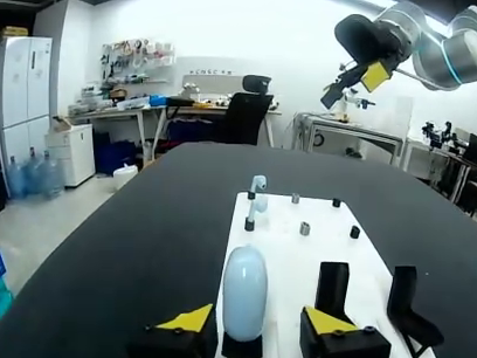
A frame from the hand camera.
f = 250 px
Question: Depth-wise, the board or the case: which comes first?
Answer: case

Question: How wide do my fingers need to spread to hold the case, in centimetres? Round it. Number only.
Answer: 2

